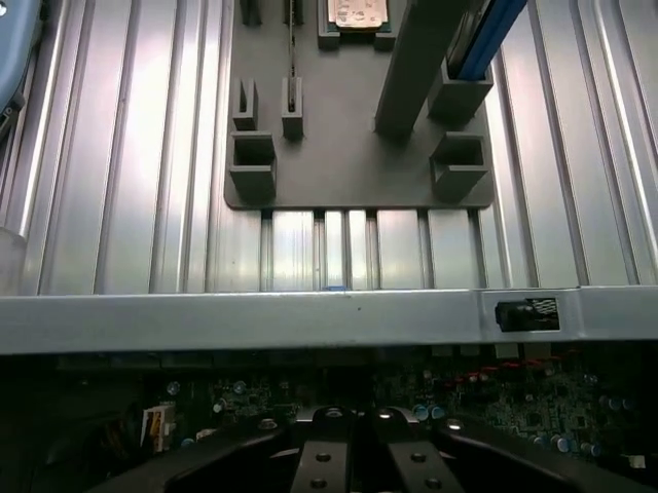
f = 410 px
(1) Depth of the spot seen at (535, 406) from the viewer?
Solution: 0.259 m.
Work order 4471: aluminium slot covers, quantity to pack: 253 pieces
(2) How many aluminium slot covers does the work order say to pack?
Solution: 253 pieces
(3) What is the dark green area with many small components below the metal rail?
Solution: It is electronic circuitry on a circuit board.
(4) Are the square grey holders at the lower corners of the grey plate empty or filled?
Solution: Both of those square holders are empty.
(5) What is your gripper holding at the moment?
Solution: Nothing visible
